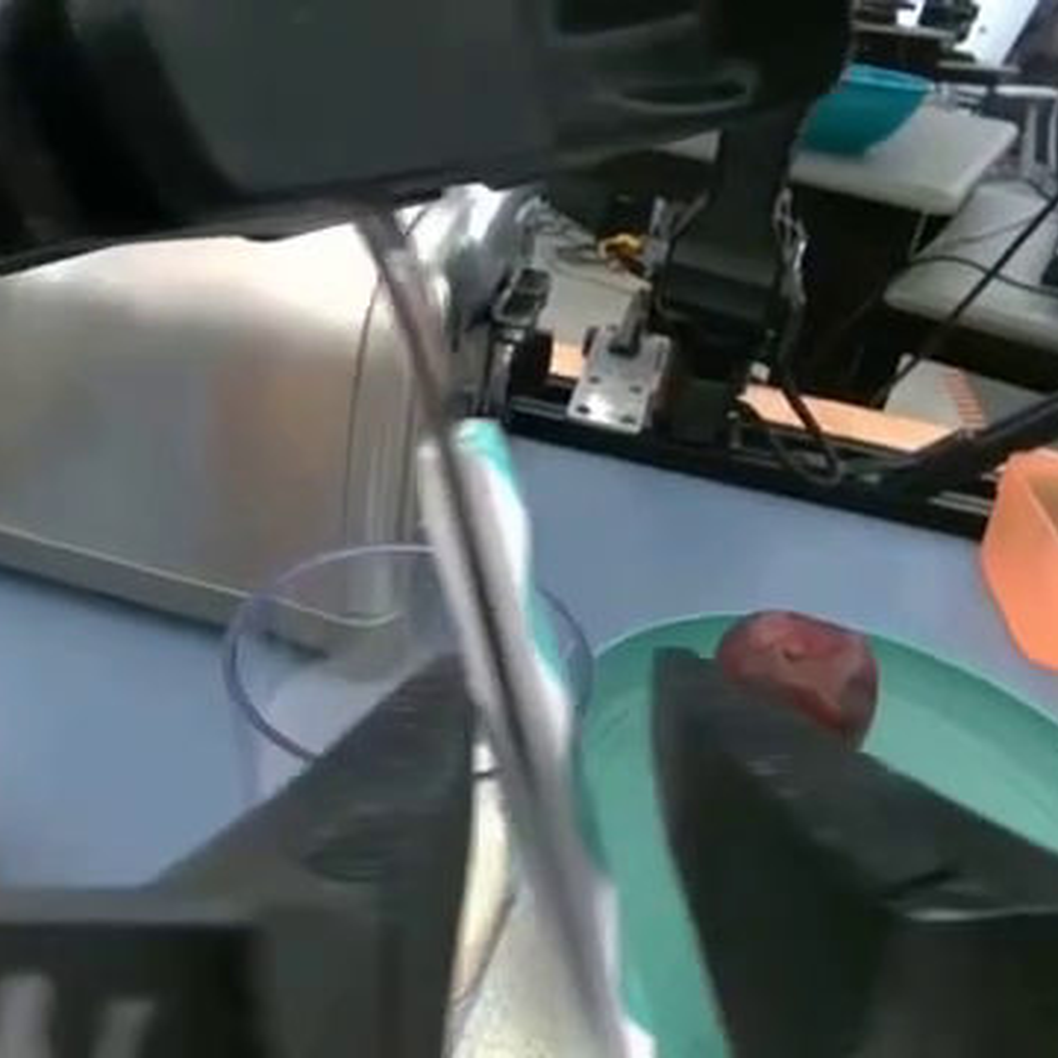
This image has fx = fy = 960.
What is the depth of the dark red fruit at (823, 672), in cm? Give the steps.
True size ≈ 5.9 cm
Opposite edges: (732, 627), (876, 699)
Size in pixels = √((876 − 732)² + (699 − 627)²) = 161 px
Distance from the camera = focal length × true size ÷ size in pixels = 960 × 5.9 ÷ 161 = 35.2 cm
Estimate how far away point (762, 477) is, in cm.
64.2
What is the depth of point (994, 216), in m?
0.99
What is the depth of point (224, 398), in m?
0.38
